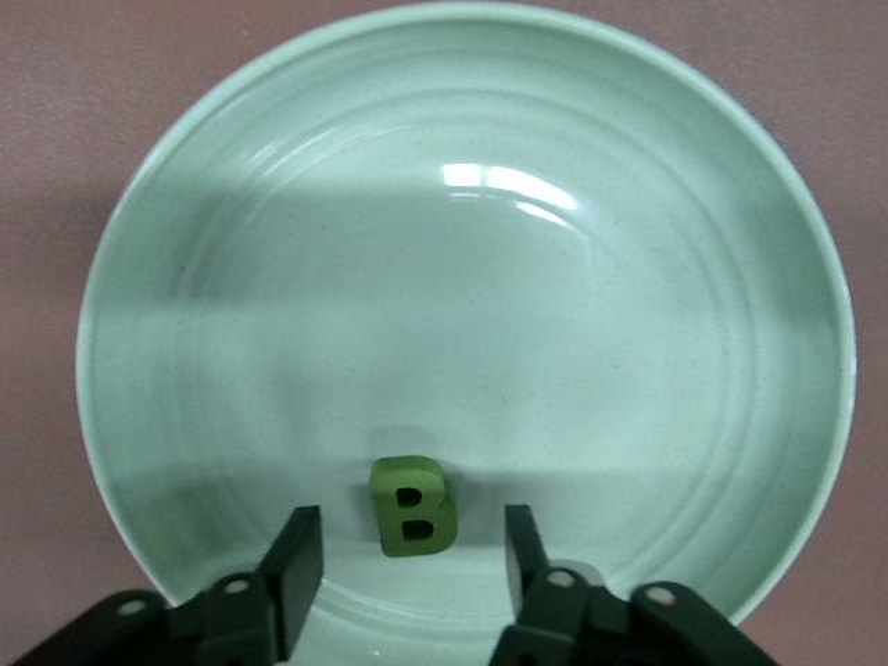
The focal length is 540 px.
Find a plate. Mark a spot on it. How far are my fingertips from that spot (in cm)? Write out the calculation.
Where the fingertips would meet: at (411, 530), depth: about 16.4 cm
Plate: at (458, 250), depth: about 14.8 cm
Ahead = object depth - fingertip depth = 14.8 - 16.4 = -1.6 cm
Right of the fingertips: about 1.4 cm
Down from the fingertips: about -8.3 cm
Total distance = sqrt(ahead^2 + right^2 + down^2) = sqrt((-1.6)^2 + 1.4^2 + (-8.3)^2) = 8.6 cm
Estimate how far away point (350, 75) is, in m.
0.125
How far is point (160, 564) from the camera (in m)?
0.150
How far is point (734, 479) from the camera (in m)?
0.157
